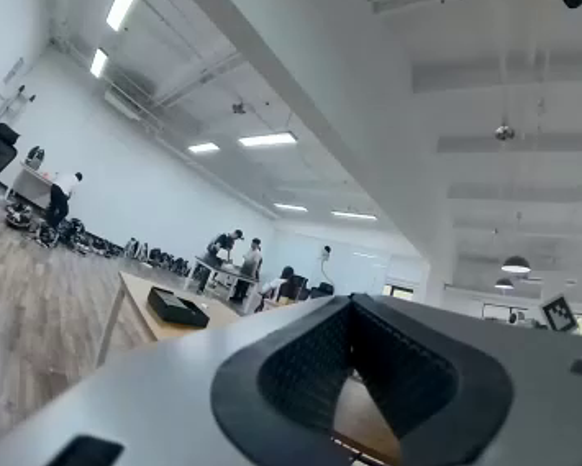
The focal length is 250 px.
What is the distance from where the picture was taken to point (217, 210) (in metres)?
7.430

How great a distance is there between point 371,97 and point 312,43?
80.9cm

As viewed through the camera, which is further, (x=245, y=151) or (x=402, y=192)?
(x=245, y=151)

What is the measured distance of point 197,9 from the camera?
2.244 metres

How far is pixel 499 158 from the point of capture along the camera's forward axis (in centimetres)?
288.2

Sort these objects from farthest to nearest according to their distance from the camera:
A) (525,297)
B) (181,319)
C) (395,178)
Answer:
(525,297), (395,178), (181,319)

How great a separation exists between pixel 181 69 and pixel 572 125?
6087 mm

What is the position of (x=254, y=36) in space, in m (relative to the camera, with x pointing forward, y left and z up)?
(1.011, 0.228, 0.955)

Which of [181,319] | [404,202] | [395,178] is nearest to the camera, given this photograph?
[181,319]

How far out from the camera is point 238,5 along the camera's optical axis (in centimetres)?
86.6

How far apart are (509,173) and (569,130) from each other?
1335mm

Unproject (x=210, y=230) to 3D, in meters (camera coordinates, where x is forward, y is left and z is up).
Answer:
(7.349, 2.318, 0.029)

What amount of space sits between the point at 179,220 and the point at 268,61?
6230 mm

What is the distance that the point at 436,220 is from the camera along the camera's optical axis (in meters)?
4.147

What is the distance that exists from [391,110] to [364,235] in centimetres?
459.6

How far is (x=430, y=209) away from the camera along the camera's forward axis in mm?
3691

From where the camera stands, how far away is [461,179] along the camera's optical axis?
3.855 meters

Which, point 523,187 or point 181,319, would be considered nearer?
point 181,319

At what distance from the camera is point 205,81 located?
3.687m

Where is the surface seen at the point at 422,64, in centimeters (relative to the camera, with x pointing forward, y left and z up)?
(206.9, -141.8, 184.0)

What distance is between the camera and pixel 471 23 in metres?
1.335

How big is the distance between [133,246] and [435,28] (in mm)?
6967
